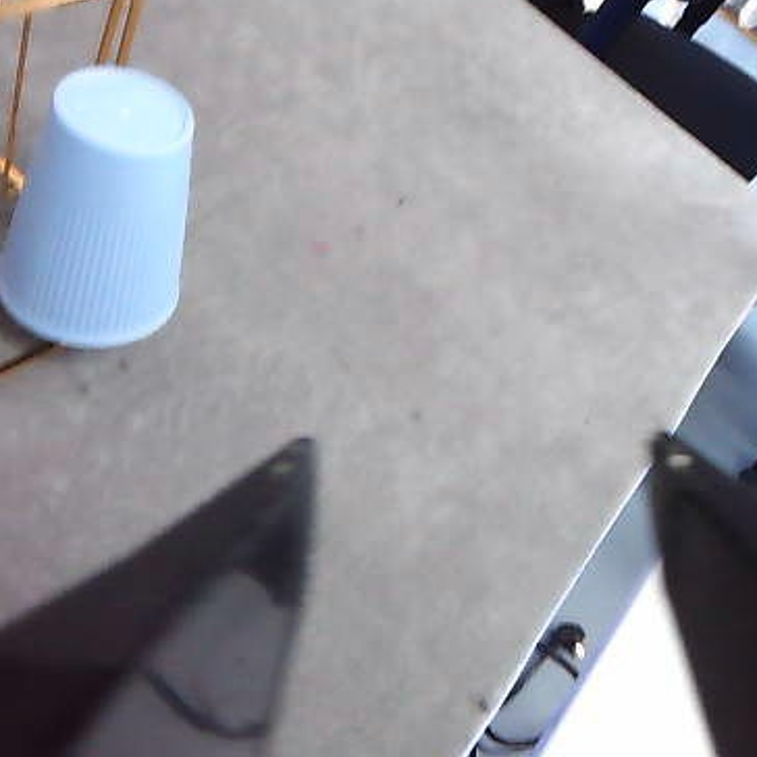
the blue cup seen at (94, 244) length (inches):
5
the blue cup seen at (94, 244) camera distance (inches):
16
